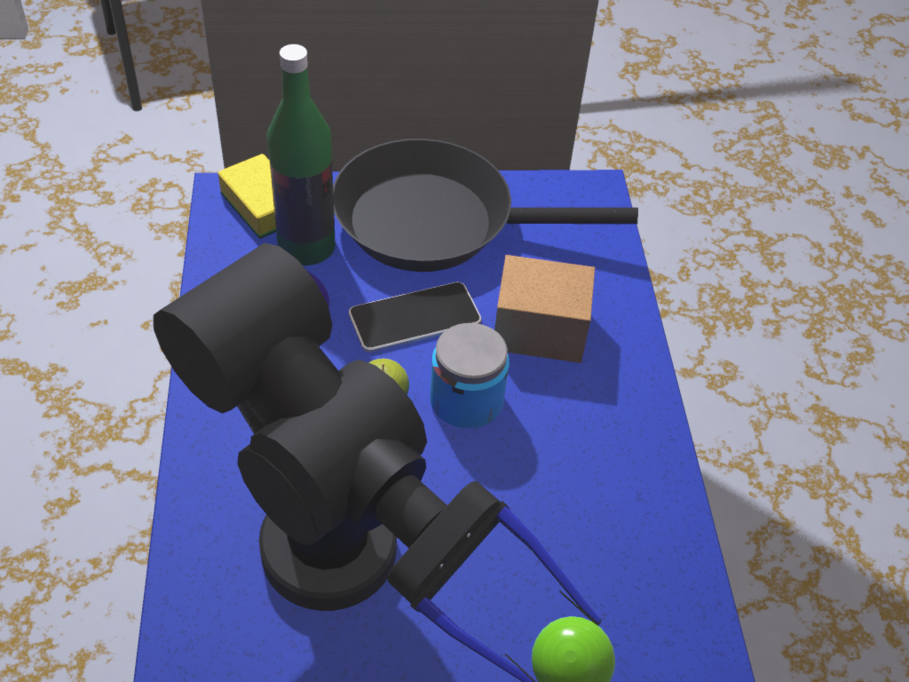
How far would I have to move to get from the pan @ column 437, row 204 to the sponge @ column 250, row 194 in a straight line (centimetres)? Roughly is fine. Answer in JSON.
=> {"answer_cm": 25}
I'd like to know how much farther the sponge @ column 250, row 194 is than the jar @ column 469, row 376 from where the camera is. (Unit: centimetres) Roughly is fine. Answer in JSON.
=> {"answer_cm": 25}
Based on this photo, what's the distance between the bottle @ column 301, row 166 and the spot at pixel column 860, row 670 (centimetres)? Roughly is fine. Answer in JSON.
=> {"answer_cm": 148}
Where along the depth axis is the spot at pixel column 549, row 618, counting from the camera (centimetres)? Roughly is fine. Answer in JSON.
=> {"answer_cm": 113}
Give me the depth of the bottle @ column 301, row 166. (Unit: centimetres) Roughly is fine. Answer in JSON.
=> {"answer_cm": 131}
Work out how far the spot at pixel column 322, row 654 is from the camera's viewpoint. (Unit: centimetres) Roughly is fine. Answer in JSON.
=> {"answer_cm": 109}
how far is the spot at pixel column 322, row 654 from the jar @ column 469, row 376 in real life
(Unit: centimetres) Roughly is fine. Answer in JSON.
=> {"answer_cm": 33}
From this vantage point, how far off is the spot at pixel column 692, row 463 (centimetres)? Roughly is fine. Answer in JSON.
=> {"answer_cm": 126}
